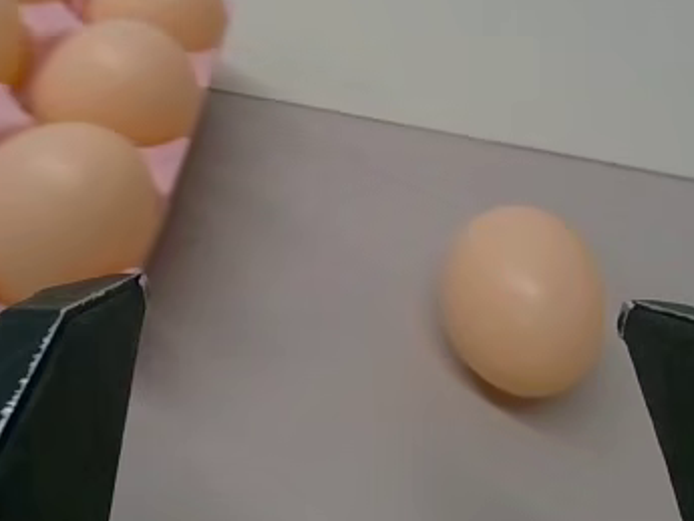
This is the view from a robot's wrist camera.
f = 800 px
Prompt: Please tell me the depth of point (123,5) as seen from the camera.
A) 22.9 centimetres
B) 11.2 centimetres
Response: A) 22.9 centimetres

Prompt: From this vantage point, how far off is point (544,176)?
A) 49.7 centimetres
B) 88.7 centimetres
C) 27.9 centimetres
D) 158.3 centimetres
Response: C) 27.9 centimetres

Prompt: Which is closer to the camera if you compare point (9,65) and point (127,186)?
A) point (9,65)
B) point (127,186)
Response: B) point (127,186)

